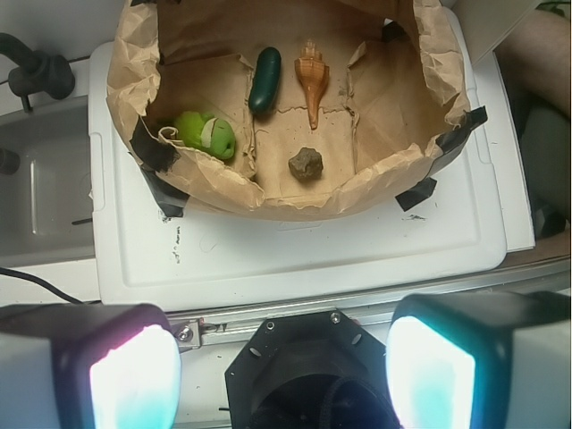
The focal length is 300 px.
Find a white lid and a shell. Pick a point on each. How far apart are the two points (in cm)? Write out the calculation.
White lid: pixel (295, 251), depth ≈ 29.2 cm
Shell: pixel (311, 76), depth ≈ 28.5 cm
Offset across the image ≈ 17.3 cm
Depth offset = 29.2 - 28.5 = 0.7 cm
Straight-line distance = √(offset across the image² + depth offset²) = √(17.3² + 0.7²) = 17.3 cm
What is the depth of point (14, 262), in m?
0.32
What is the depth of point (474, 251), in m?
0.29
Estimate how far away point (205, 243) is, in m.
0.29
